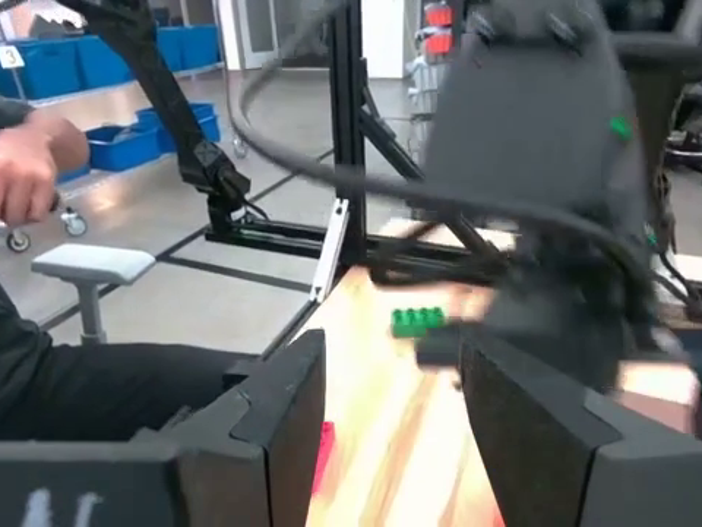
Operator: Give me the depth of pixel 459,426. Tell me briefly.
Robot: Estimated at 44.6 cm.
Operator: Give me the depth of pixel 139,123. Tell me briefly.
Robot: Estimated at 348.5 cm.
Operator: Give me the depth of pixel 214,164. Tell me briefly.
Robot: Estimated at 73.7 cm.
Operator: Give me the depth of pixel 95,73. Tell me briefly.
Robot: Estimated at 284.1 cm.
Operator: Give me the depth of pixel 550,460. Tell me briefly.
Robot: Estimated at 6.7 cm.
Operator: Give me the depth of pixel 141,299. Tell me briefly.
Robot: Estimated at 226.8 cm.
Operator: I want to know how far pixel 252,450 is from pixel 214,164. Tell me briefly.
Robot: I'd say 73.1 cm.
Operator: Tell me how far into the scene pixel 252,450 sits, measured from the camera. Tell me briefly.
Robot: I'd say 5.6 cm.
